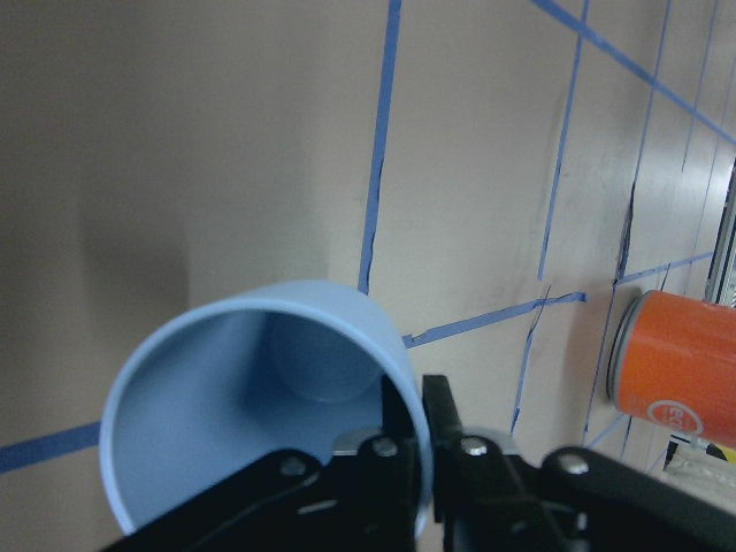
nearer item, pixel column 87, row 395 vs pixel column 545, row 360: pixel column 87, row 395
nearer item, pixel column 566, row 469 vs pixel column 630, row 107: pixel column 566, row 469
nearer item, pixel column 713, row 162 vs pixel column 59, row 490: pixel column 59, row 490
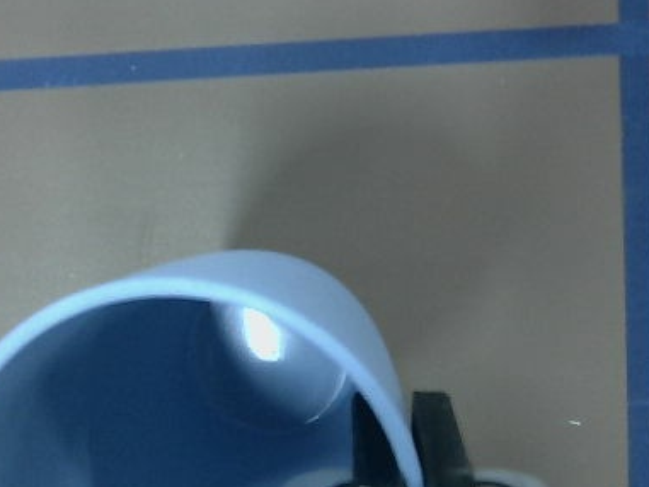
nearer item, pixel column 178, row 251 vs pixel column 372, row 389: pixel column 372, row 389
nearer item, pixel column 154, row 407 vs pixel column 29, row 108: pixel column 154, row 407
